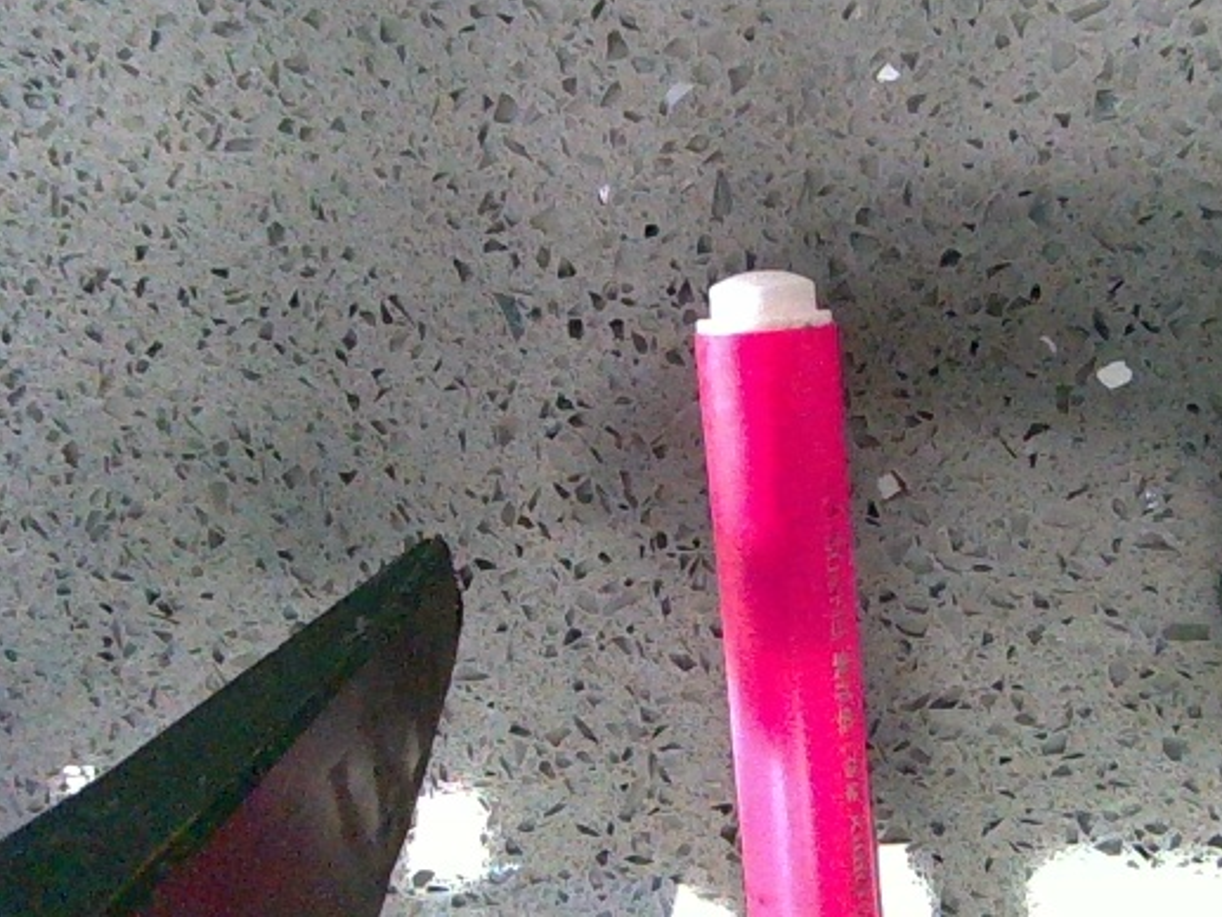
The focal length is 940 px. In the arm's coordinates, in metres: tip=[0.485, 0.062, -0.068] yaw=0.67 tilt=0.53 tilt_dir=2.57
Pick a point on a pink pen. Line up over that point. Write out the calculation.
Pink pen: at (767, 348)
Where the gripper would land: (829, 567)
Error right in the picture ≈ -0.007 m
Error up in the picture ≈ 0.023 m
Picture right, in the arm's axes = (cos(yaw), sin(yaw)) = (cos(0.67), sin(0.67)) = (0.784, 0.621)
Picture up, in the arm's axes = (-sin(yaw), cos(yaw)) = (-0.621, 0.784)
Move = error right × picture right + error up × picture up = -0.007 × (0.784, 0.621) + 0.023 × (-0.621, 0.784) = (-0.020, 0.014) m
Target = tip + move = (0.485, 0.062) + (-0.020, 0.014) = (0.465, 0.076) m
Distance to move = √((-0.020)² + 0.014²) = 0.024 m
Lined up before the move (within 0.02 m)? 0.024 ≥ 0.02, so no
